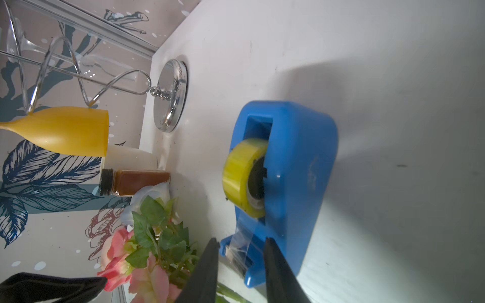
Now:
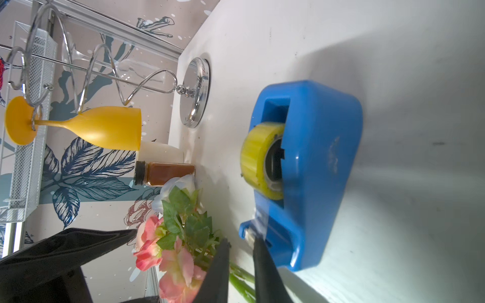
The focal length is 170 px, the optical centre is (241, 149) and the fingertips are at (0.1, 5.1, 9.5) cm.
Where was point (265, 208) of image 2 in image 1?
[247, 224]
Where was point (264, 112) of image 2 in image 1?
[246, 128]
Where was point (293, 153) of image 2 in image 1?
[275, 172]
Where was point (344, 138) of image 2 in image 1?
[321, 156]
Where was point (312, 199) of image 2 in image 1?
[293, 215]
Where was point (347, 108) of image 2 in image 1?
[324, 129]
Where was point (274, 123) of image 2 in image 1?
[256, 141]
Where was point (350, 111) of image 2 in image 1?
[327, 131]
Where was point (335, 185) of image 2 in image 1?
[313, 201]
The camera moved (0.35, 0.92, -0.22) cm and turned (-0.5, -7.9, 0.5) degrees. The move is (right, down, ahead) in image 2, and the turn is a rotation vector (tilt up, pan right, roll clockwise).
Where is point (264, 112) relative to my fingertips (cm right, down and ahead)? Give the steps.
Match in image 1: (246, 128)
Lens distortion: small
Without the rotation = (246, 128) rotated by (0.5, 7.9, -0.5) degrees = (270, 126)
Disparity in y = 126 - 112 = 14 px
Pixels from centre = 126 - 149 = -23 px
Depth = (focal length * move down - pixels from centre * move ahead) / disparity = (170 * 0.92 - (-23) * (-0.22)) / 14 = (156.4 - 5.06) / 14 = 151.34 / 14 = 10.8 cm
Right of the camera: about 1.5 cm
Down from the camera: about -2.2 cm
Offset = (right, down, depth) - fingertips = (1.5, -2.2, 10.8) - (0.1, 5.1, 9.5) = (1.4, -7.3, 1.3) cm
Between the fingers? no
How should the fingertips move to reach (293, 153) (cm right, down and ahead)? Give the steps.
Match in image 1: (275, 172)
Lens distortion: small
Without the rotation = (275, 172) rotated by (0.5, 7.9, -0.5) degrees = (300, 171)
Disparity in y = 171 - 153 = 18 px
Pixels from centre = 171 - 149 = 22 px
Depth = (focal length * move down - pixels from centre * move ahead) / disparity = (170 * 0.92 - 22 * (-0.22)) / 18 = (156.4 - (-4.84)) / 18 = 161.24 / 18 = 9.0 cm
Right of the camera = (x - centre x) * depth / focal length = (293 - 241) * 9.0 / 170 = 2.8 cm
Down from the camera = (y - centre y) * depth / focal length = (153 - 149) * 9.0 / 170 = 0.2 cm
Offset = (right, down, depth) - fingertips = (2.8, 0.2, 9.0) - (0.1, 5.1, 9.5) = (2.7, -4.9, -0.5) cm
Between the fingers? no
